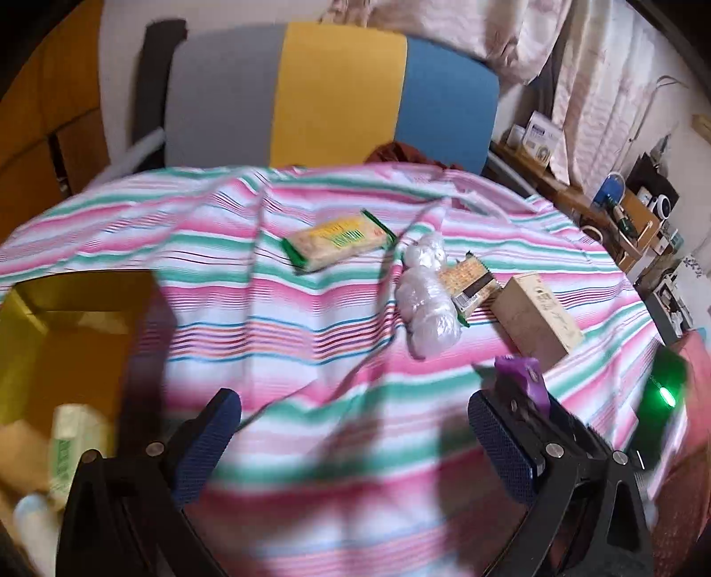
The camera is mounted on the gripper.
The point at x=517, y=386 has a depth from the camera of 17.9cm.
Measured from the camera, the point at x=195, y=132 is 61.3cm away.
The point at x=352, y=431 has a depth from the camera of 16.6cm.
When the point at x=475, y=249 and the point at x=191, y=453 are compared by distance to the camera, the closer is the point at x=191, y=453.
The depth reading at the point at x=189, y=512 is 10.9cm.
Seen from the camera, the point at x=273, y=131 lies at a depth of 66.9cm.
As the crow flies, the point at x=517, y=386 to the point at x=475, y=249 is 21.7cm.
